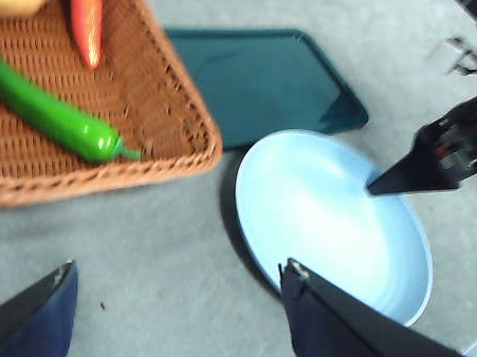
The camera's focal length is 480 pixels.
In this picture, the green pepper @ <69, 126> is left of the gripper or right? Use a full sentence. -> Compared with the jaws, the green pepper @ <69, 126> is off to the left.
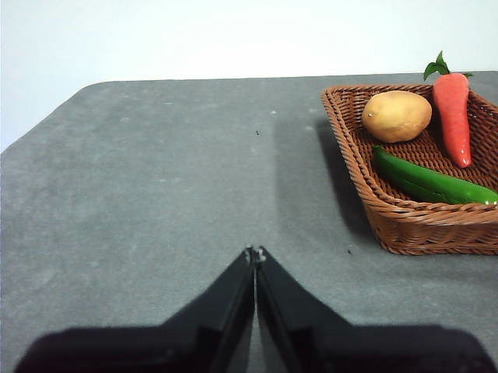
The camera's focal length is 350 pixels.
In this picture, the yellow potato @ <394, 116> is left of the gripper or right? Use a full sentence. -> Compared with the jaws, the yellow potato @ <394, 116> is off to the right.
